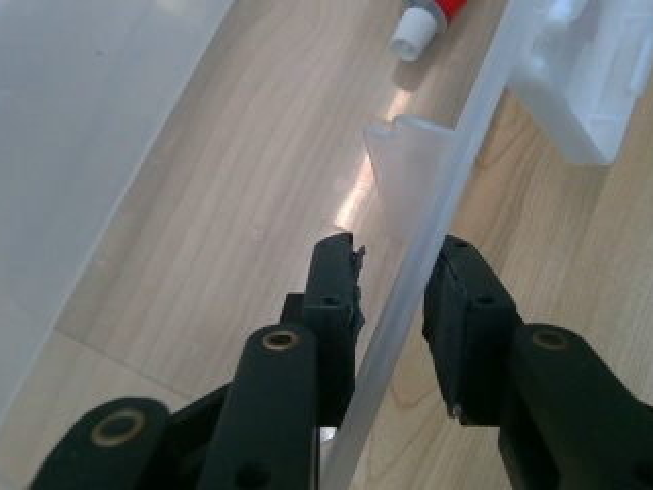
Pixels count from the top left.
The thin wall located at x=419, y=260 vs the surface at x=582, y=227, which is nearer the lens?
thin wall located at x=419, y=260
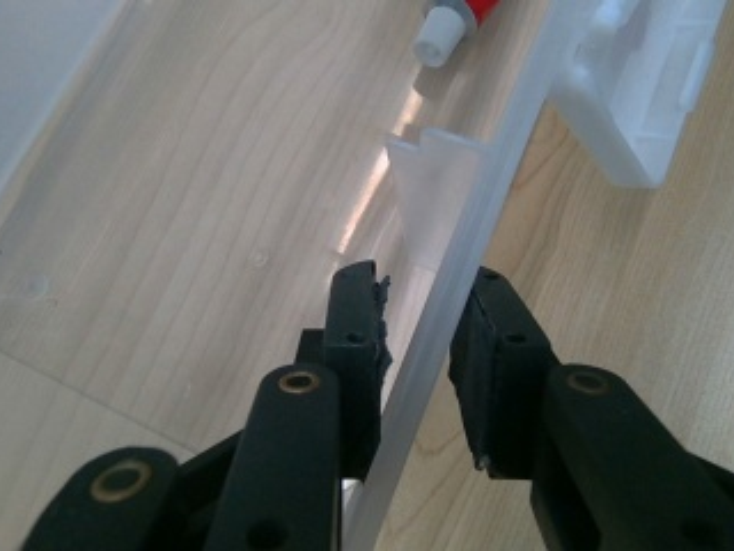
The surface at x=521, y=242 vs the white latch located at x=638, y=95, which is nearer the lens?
white latch located at x=638, y=95
